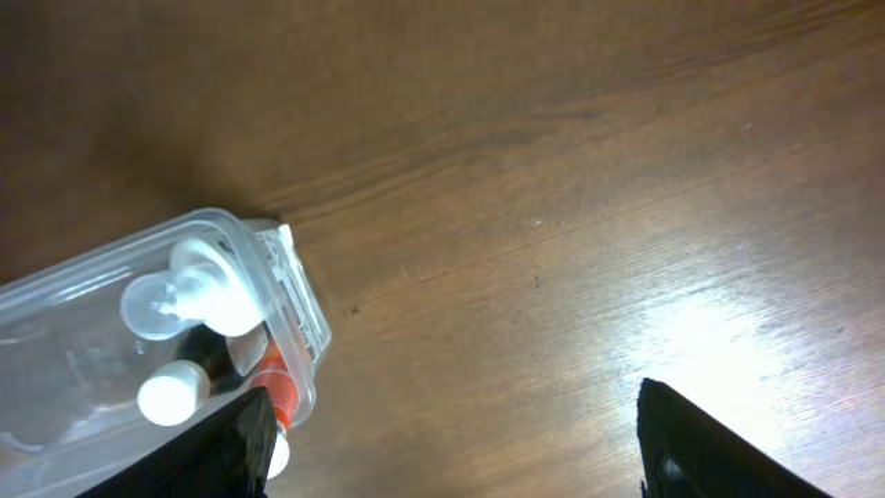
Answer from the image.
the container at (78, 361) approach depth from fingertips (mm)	212
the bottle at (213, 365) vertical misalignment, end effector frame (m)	down by 0.106
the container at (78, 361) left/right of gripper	left
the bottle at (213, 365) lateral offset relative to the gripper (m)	left by 0.137
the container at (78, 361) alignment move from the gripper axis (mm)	left by 290 / down by 160
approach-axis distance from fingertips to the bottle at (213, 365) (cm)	14.3
